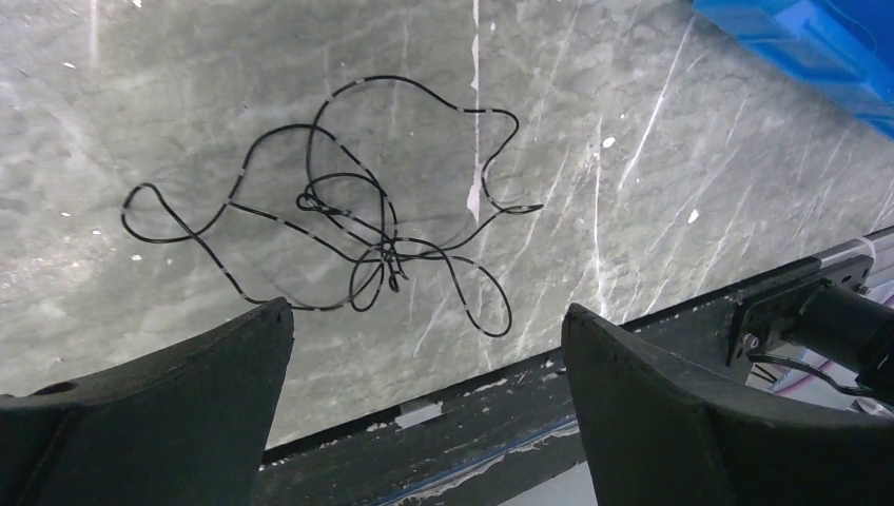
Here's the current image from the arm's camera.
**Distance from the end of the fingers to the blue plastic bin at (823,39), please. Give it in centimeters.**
23.0

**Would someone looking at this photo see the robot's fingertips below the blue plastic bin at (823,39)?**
yes

